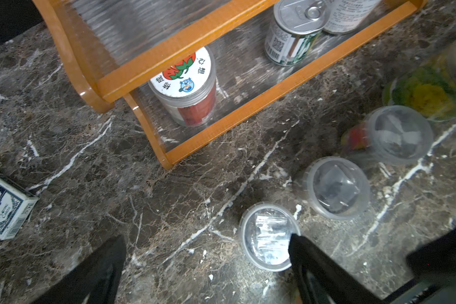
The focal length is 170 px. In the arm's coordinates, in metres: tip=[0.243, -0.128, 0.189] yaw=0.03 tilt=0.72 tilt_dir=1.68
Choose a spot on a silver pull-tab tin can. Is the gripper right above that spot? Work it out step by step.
Silver pull-tab tin can: at (300, 19)
Where the gripper would land: (215, 211)
Offset right in the image ~ 0.121 m
Offset up in the image ~ 0.238 m
Image right, in the arm's axes = (cos(yaw), sin(yaw)) = (cos(0.03), sin(0.03)) = (1.000, 0.030)
Image up, in the arm's axes = (-sin(yaw), cos(yaw)) = (-0.030, 1.000)
Move = offset right * image right + offset up * image up = 0.121 * (1.000, 0.030) + 0.238 * (-0.030, 1.000) = (0.114, 0.242) m
New position = tip + move = (0.243, -0.128) + (0.114, 0.242) = (0.357, 0.114) m
Length of the move = sqrt(0.114**2 + 0.242**2) = 0.268 m
Lined up (within 0.02 m)? 0.268 >= 0.02, so no
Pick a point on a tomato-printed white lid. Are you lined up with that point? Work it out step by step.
Tomato-printed white lid: at (178, 82)
Where the gripper would land: (215, 211)
Offset right in the image ~ -0.037 m
Offset up in the image ~ 0.139 m
Image right, in the arm's axes = (cos(yaw), sin(yaw)) = (cos(0.03), sin(0.03)) = (1.000, 0.030)
Image up, in the arm's axes = (-sin(yaw), cos(yaw)) = (-0.030, 1.000)
Move = offset right * image right + offset up * image up = -0.037 * (1.000, 0.030) + 0.139 * (-0.030, 1.000) = (-0.041, 0.138) m
New position = tip + move = (0.243, -0.128) + (-0.041, 0.138) = (0.202, 0.010) m
Length of the move = sqrt((-0.041)**2 + 0.138**2) = 0.144 m
Lined up (within 0.02 m)? 0.144 >= 0.02, so no
